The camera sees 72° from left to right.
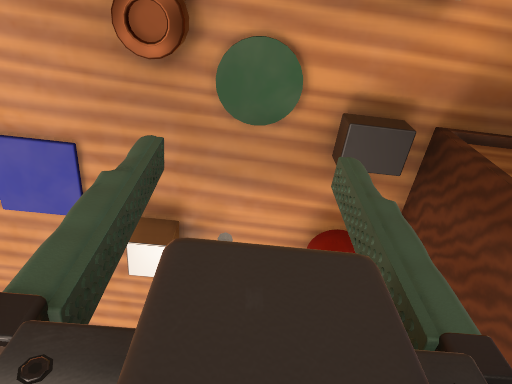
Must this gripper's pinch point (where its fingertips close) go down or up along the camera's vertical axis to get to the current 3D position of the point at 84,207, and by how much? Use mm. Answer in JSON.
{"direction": "down", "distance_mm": 19}

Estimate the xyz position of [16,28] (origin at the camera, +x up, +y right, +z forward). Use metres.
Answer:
(0.134, -0.196, 0.290)

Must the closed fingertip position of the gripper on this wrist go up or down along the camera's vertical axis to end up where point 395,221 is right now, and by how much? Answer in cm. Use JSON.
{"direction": "down", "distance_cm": 2.4}

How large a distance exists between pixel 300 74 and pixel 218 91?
0.237 feet

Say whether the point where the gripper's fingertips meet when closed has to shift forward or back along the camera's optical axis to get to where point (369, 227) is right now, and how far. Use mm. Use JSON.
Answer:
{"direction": "back", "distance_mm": 47}

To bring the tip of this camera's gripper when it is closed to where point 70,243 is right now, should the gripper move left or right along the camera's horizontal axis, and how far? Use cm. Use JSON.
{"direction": "left", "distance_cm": 4.6}

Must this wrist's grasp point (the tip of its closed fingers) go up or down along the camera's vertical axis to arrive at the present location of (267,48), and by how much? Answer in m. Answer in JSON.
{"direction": "up", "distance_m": 0.104}

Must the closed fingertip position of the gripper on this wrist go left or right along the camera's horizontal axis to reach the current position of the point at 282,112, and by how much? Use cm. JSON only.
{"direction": "right", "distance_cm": 2.6}

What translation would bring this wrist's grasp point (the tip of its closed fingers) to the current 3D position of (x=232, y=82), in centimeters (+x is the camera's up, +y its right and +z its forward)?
(8.1, -1.8, 13.7)

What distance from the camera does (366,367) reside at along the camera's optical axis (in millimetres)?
36

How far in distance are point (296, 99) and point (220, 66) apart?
72 millimetres

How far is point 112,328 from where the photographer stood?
6.1 cm

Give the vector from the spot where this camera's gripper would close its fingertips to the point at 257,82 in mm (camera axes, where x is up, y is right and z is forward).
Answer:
(81, 4, 137)

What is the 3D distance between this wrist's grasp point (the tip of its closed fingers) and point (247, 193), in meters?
0.203

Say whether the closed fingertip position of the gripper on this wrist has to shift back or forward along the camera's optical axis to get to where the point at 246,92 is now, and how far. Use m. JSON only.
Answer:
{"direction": "forward", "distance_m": 0.141}

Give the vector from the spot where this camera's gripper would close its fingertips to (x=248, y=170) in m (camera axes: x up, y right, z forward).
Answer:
(0.008, -0.005, 0.188)

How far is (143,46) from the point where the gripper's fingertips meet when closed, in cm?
16.7

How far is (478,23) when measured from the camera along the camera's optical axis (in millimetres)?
288

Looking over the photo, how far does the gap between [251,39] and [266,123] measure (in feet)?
0.238

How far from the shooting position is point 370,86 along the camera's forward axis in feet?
1.030
